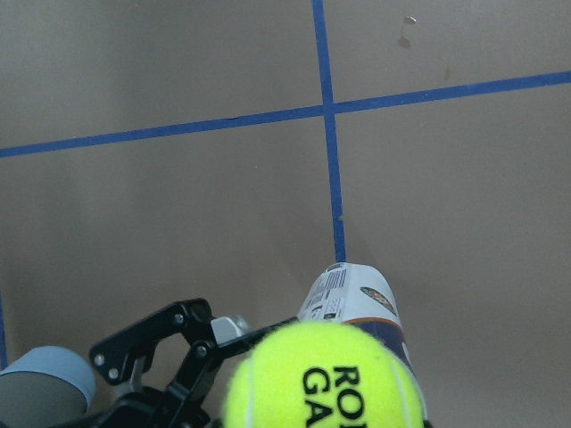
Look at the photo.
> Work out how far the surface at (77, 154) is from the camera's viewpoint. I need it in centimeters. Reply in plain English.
The range from the camera to the surface at (77, 154) is 44.7 cm.
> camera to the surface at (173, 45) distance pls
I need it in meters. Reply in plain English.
The range from the camera to the surface at (173, 45) is 0.417 m.
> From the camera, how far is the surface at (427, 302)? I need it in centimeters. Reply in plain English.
The distance from the camera to the surface at (427, 302) is 37.5 cm.
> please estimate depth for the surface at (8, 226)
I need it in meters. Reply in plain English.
The surface at (8, 226) has a depth from the camera of 0.471 m.
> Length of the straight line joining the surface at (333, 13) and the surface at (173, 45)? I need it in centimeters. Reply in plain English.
The 3D distance between the surface at (333, 13) and the surface at (173, 45) comes to 16.2 cm.
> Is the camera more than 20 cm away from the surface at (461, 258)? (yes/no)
Yes.
